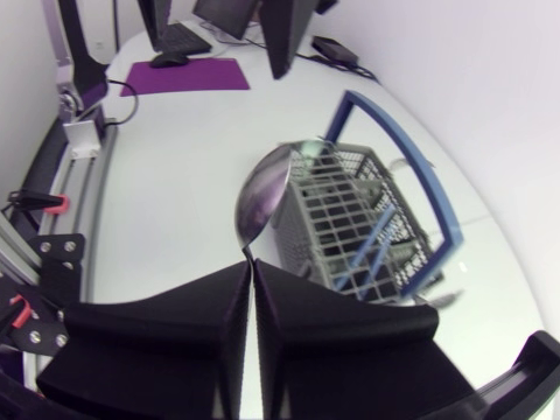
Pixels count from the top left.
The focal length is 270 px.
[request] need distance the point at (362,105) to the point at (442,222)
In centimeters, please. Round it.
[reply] 15 cm
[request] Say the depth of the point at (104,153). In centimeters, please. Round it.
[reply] 37 cm
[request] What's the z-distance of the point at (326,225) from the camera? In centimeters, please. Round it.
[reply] 26 cm
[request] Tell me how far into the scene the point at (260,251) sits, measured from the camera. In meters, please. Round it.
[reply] 0.36 m
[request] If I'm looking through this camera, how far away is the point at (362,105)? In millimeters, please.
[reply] 255 mm
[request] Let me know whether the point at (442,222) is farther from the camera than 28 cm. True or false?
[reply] False
